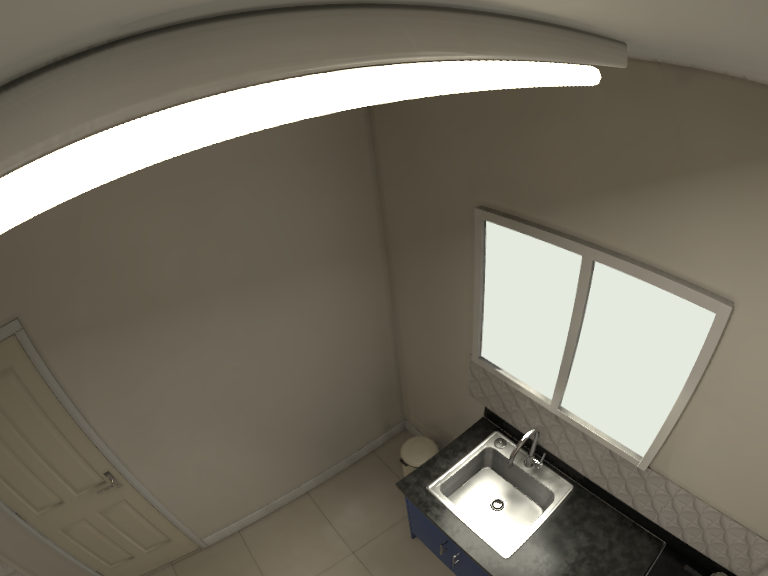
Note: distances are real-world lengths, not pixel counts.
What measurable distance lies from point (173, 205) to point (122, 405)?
0.991 m

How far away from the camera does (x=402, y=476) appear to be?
261.5cm

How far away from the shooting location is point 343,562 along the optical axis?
2.069m

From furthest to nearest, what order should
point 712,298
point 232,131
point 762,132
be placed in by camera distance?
1. point 712,298
2. point 762,132
3. point 232,131

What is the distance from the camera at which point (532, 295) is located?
140.4 centimetres

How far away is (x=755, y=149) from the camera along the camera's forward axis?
0.581m

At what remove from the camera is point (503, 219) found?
4.407 feet

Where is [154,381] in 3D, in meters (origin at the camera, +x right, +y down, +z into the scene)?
(-1.090, 0.444, 1.589)

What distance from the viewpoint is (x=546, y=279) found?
1.318 meters

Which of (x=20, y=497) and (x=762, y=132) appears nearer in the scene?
(x=762, y=132)

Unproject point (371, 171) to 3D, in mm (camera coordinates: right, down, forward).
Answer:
(-64, -593, 1917)

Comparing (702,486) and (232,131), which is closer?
(232,131)

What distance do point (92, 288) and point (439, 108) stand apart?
5.180 feet

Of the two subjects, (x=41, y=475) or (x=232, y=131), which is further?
(x=41, y=475)

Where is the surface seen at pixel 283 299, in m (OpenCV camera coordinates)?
(-0.499, 0.057, 1.887)

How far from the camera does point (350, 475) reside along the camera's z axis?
2.663 meters

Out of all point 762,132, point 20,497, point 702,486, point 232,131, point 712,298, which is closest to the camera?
point 232,131

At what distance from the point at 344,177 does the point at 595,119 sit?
121.1 centimetres

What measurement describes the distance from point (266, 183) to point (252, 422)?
4.341 feet

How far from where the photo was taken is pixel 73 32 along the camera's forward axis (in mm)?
78

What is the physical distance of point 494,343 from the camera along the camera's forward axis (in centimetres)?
170.2

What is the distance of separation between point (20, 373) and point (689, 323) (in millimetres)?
2511

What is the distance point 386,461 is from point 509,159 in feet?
7.695
